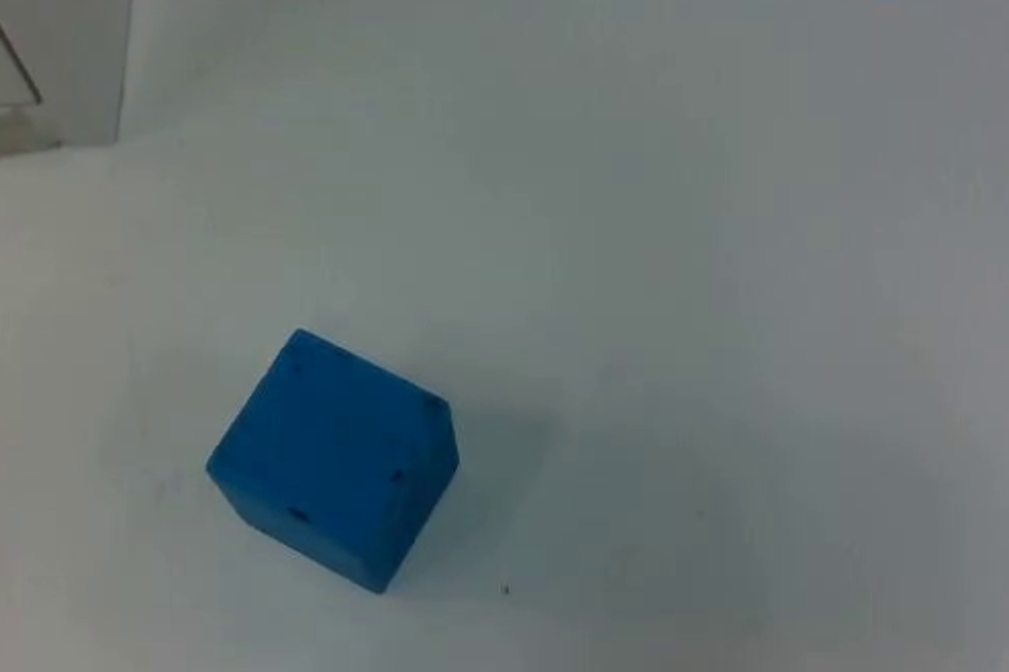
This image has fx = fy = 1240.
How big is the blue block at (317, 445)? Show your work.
True size ~ 6.4 cm
Endpoints: (246, 404), (432, 511)
Apparent size = sqrt((432 - 246)**2 + (511 - 404)**2) = 215 px
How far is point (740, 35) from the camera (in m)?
0.430
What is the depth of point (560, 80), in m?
0.429
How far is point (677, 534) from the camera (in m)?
0.371
